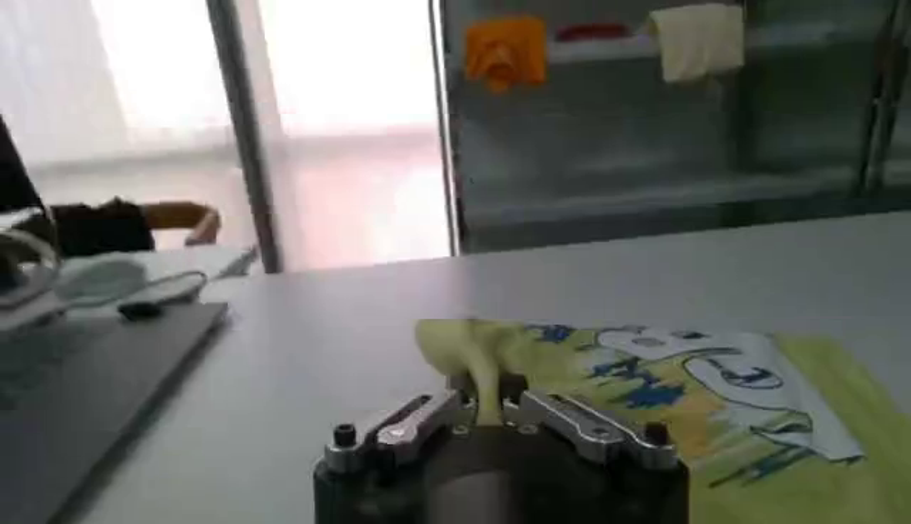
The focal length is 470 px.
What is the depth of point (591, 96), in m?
1.445
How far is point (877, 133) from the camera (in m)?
1.056
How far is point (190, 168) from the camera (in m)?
1.712
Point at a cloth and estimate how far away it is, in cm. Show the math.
Position in the image: (504, 43)
Endpoints: (466, 54), (545, 54)
Size in the image = 545 − 466 = 79 px
Actual size ≈ 18.0 cm
Distance = focal length × actual size ÷ size in the image = 470 × 18.0 ÷ 79 = 107.1 cm
